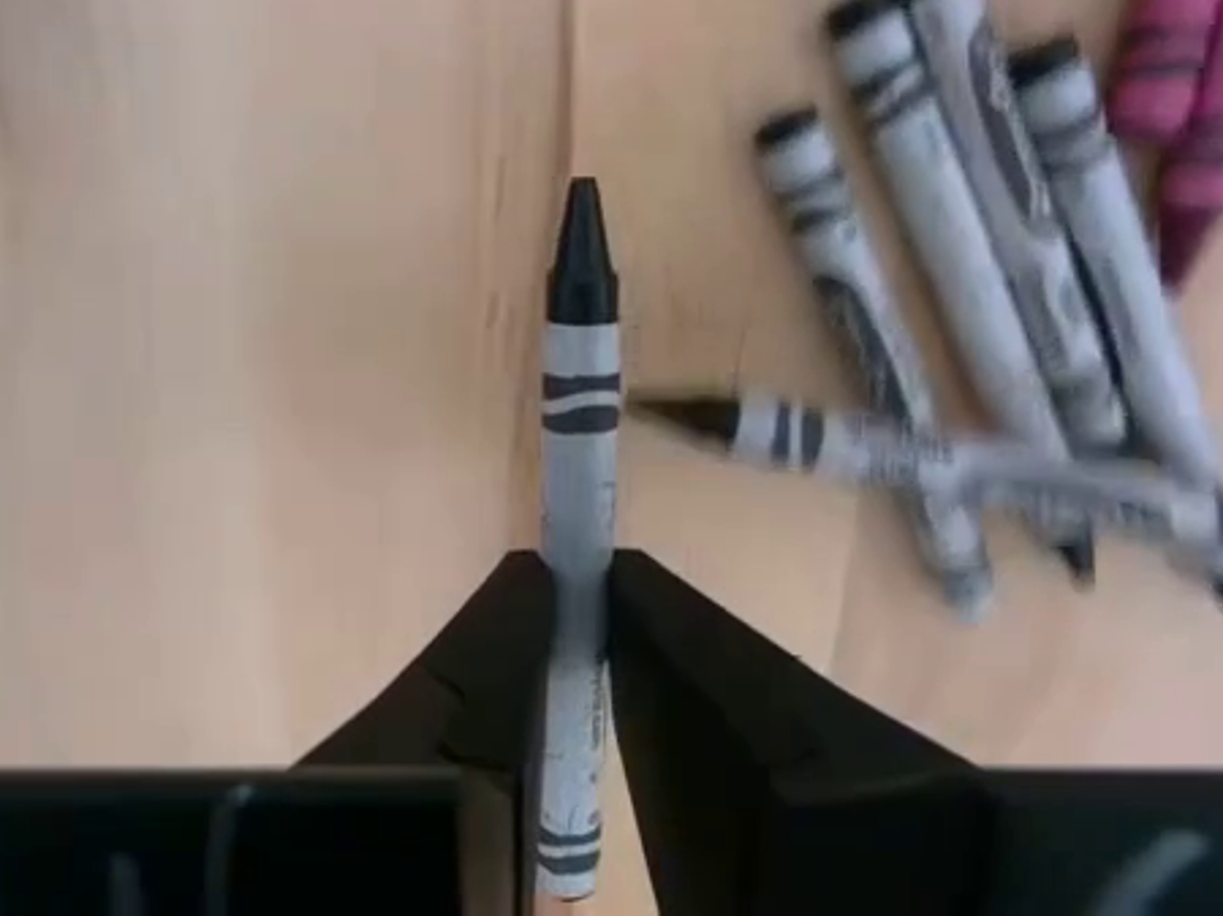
Q: Please state how far the silver-grey crayon at 879,61 has to travel left/right, up/down and forward/back, in directions relative to the camera, to get to the grey crayon at 794,145. Report lengths in centimetres.
A: Left 0.9 centimetres, down 0.9 centimetres and forward 0.4 centimetres
Q: The silver-grey crayon at 879,61: which way does the maroon crayon at 1210,153 have to move to get there, right or left?
A: Left
